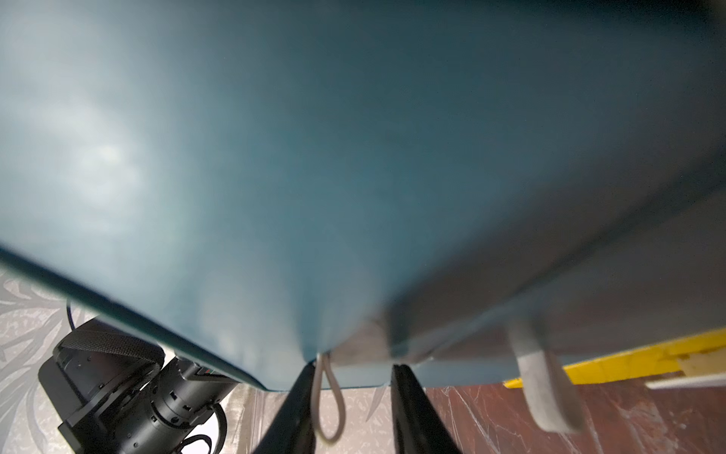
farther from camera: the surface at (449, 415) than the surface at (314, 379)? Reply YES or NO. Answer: YES
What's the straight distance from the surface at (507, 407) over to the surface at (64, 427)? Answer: 0.400 m
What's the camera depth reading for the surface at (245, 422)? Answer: 0.422 m
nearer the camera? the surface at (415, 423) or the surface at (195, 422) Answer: The surface at (415, 423)
